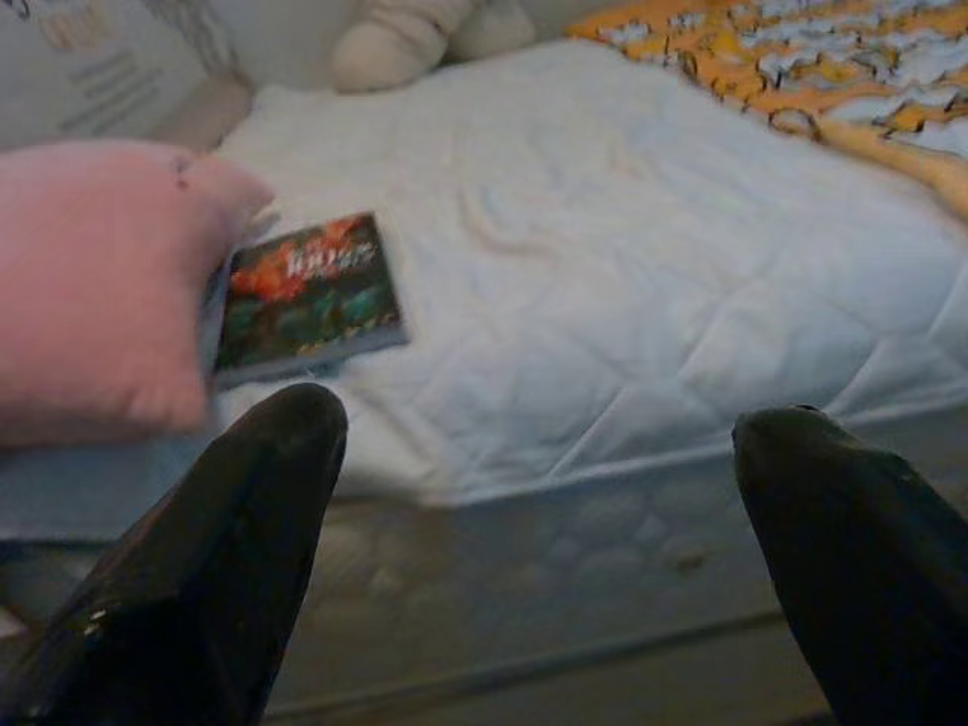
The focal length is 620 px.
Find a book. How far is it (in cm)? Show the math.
Position in the image: (310, 298)
Endpoints: (222, 323), (390, 275)
Apparent span = √((390 − 222)² + (323 − 275)²) = 175 px
Real span ≈ 13.6 cm
Distance from the camera = focal length × real span / apparent span = 620 × 13.6 / 175 = 48.2 cm
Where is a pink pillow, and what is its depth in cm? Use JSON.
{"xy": [118, 227], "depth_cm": 43.3}
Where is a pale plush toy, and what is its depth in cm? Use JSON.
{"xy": [412, 31], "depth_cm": 120.2}
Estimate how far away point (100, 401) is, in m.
0.353
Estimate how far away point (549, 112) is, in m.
0.869
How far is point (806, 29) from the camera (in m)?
1.012
